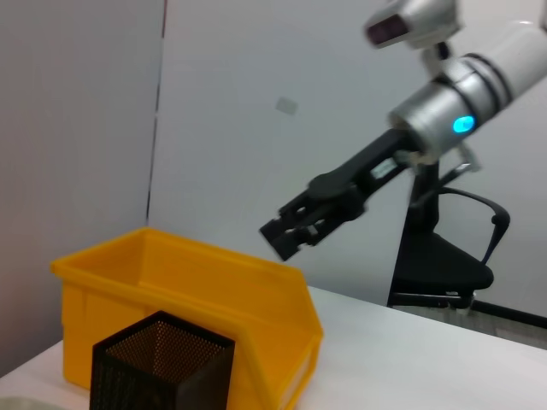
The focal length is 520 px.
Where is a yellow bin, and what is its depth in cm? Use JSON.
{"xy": [253, 301], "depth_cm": 53.1}
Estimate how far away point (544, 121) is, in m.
2.412
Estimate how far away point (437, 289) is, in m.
1.882
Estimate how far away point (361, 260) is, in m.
0.809
